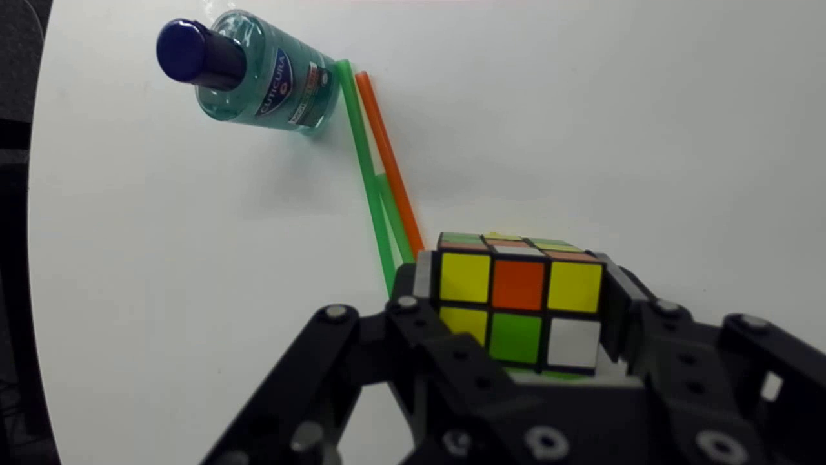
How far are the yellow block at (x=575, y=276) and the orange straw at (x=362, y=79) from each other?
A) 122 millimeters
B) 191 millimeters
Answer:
B)
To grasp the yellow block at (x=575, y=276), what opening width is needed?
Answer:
16 millimeters.
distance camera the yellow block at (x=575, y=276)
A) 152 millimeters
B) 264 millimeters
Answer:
A)
